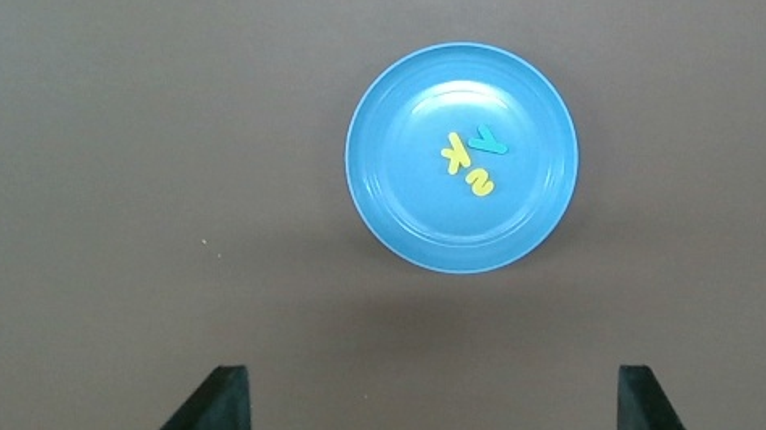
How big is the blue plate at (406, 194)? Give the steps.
Real span ≈ 19.8 cm
Edges: (461, 42), (461, 274)
Apparent span = 274 − 42 = 232 px
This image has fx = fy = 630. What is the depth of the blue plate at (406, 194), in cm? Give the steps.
Distance from the camera = focal length × real span / apparent span = 630 × 19.8 / 232 = 53.8 cm
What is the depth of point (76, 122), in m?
0.544
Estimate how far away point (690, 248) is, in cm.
57.1
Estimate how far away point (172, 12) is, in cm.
54.1
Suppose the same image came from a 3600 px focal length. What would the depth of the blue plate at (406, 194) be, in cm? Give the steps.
Distance from the camera = focal length × real span / apparent span = 3600 × 19.8 / 232 = 307.2 cm
